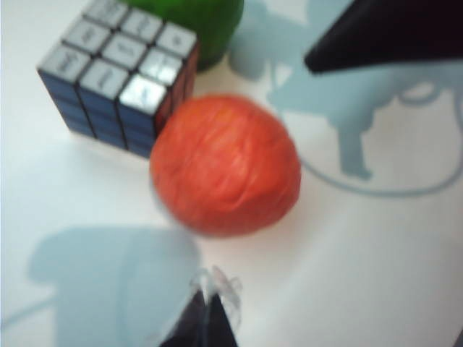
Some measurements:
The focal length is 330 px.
More than 0.091 m wide: is that true of the orange fruit? Answer yes or no.
No.
Depth to the orange fruit, please.
0.137 m.
